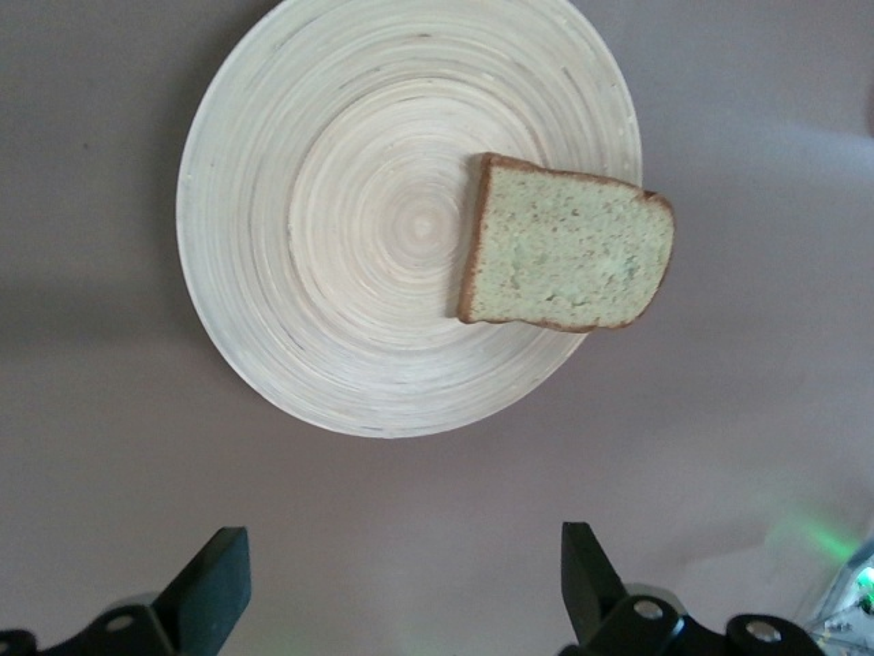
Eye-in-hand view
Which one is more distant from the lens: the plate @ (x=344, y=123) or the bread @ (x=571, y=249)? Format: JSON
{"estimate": "bread"}
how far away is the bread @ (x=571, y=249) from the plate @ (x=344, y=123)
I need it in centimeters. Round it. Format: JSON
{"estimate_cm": 17}
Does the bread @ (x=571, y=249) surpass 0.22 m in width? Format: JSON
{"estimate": false}
